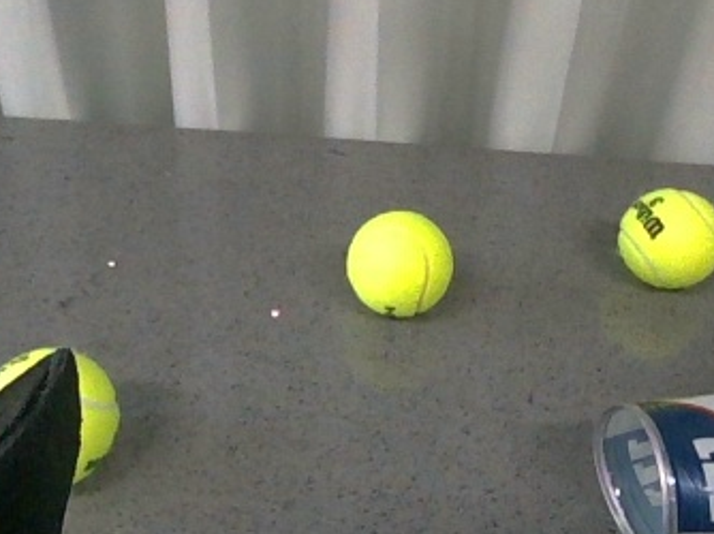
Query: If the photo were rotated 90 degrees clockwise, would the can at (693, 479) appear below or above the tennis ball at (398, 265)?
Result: Below.
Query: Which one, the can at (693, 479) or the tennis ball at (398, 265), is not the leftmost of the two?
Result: The can.
